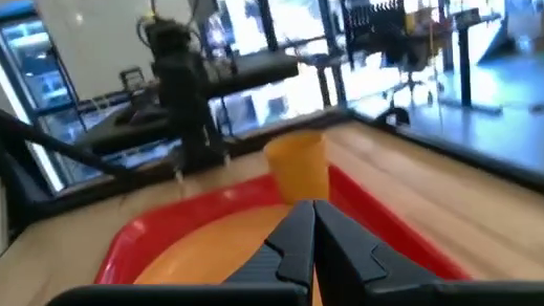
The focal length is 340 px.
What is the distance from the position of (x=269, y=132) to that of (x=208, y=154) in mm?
162

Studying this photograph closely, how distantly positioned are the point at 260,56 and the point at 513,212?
101.5cm

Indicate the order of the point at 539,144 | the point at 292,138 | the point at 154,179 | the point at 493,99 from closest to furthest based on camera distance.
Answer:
1. the point at 292,138
2. the point at 154,179
3. the point at 539,144
4. the point at 493,99

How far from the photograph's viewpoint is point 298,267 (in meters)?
0.06

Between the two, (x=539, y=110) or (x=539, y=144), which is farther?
(x=539, y=110)

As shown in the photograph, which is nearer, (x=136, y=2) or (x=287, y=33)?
(x=136, y=2)

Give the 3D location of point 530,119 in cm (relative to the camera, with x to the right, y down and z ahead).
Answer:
(205.6, -26.3, 262.3)

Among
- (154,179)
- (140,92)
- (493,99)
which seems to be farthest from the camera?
(493,99)

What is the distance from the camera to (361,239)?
7.5 cm

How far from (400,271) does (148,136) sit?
1024 millimetres

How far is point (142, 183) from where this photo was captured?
0.73 m

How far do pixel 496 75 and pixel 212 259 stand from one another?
4485mm

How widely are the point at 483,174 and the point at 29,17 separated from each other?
3.55 meters

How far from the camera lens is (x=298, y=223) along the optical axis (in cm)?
8.4

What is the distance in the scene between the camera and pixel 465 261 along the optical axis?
0.32 metres

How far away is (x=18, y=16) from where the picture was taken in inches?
112.81

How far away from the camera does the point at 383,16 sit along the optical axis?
2.42m

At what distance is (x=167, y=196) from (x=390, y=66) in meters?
3.21

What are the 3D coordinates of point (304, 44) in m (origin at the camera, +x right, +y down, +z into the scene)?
(0.351, -1.166, 3.655)

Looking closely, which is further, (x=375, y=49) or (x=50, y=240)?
(x=375, y=49)

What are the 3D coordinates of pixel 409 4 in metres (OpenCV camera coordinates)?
(1.019, -1.101, 2.490)

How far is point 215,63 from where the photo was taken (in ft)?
1.94

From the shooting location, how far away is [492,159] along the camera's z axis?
454 mm
